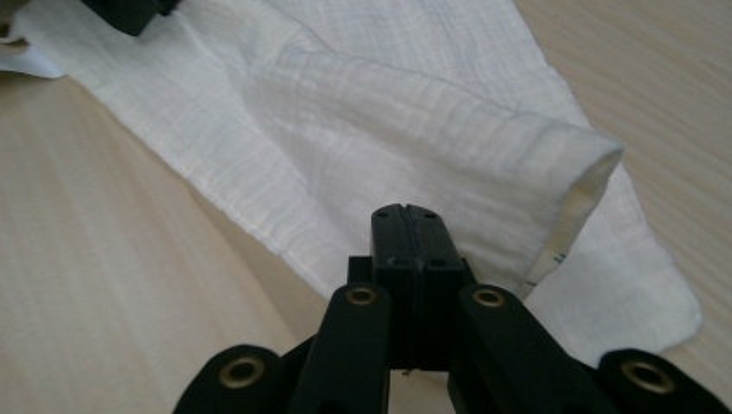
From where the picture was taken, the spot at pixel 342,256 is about 5.8 in away.
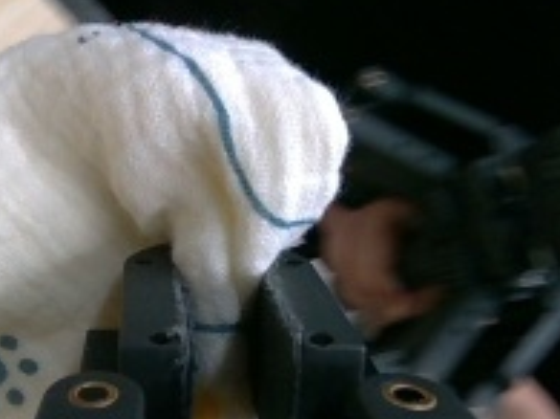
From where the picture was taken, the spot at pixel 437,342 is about 8.1 in away.
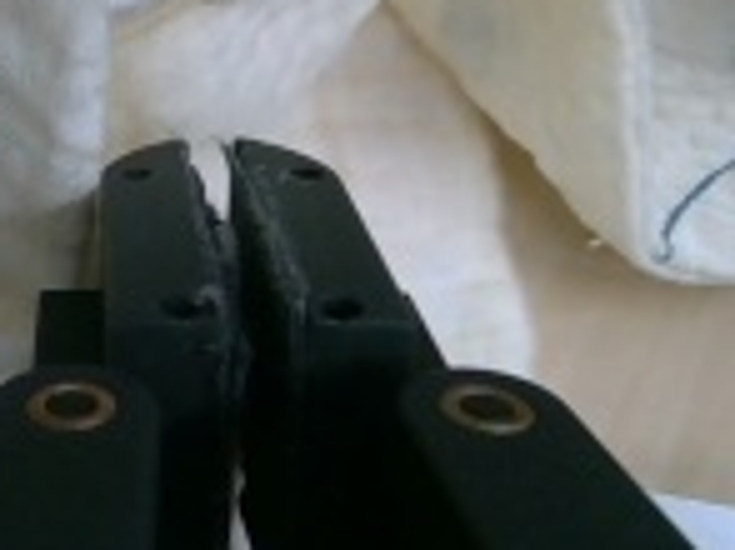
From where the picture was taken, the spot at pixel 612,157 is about 7.2 in away.
